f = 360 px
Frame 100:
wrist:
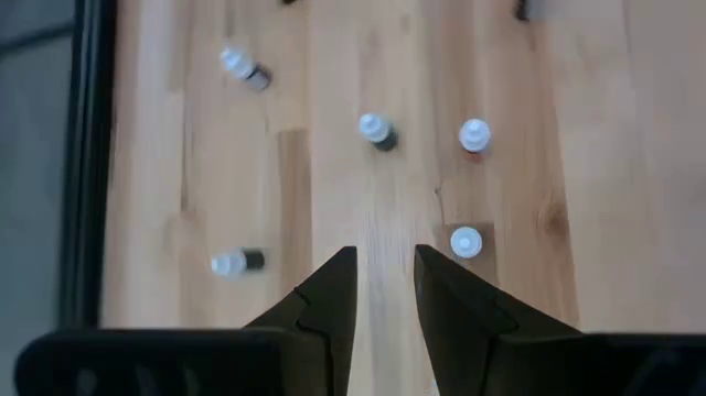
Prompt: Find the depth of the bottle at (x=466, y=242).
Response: Around 20.0 centimeters.

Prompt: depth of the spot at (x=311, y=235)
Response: Around 27.2 centimeters.

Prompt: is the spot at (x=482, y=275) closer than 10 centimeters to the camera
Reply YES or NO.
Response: NO.

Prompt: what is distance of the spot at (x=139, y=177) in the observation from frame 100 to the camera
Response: Around 33.8 centimeters.

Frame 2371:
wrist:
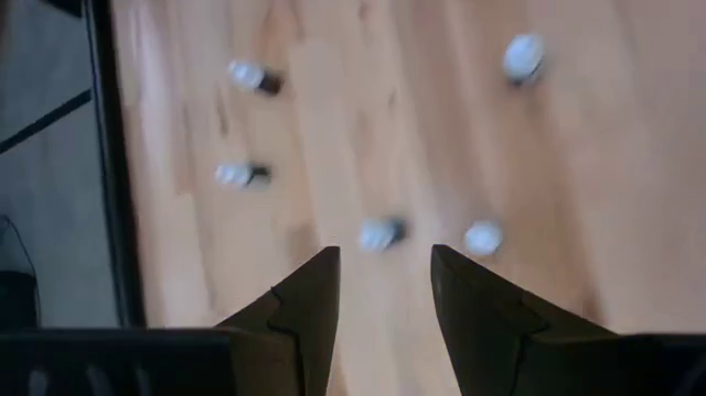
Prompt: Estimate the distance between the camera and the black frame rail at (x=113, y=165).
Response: Around 38.1 centimeters.

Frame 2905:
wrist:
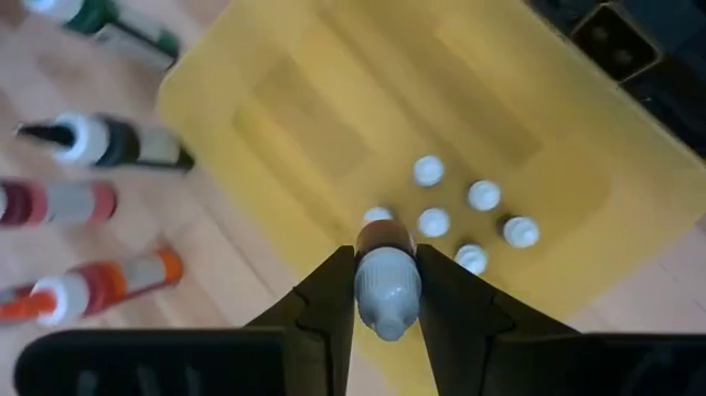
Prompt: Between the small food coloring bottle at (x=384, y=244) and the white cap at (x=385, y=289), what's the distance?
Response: Around 1.5 centimeters.

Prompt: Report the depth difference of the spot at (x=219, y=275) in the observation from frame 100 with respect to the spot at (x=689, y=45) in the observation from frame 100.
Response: Around 8.3 centimeters.

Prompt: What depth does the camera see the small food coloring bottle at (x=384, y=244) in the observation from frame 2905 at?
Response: Around 9.4 centimeters.

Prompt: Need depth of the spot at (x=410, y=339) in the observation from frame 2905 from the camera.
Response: Around 25.7 centimeters.

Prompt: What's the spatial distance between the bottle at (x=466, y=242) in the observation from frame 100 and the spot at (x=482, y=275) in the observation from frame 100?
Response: Around 4.4 centimeters.

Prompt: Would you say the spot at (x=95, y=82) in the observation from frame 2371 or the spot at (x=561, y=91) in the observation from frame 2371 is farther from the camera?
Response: The spot at (x=95, y=82) in the observation from frame 2371.

